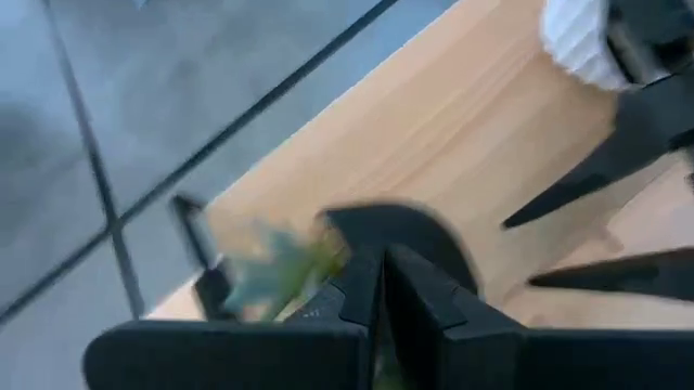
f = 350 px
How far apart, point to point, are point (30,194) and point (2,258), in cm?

They're about 37.0 centimetres apart.

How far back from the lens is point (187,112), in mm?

1748 millimetres.

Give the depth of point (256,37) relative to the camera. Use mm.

About 1747 millimetres from the camera.

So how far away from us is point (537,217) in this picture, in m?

That's 0.177 metres.

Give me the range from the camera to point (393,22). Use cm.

I'd say 149.2 centimetres.

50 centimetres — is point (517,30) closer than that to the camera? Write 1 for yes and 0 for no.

1

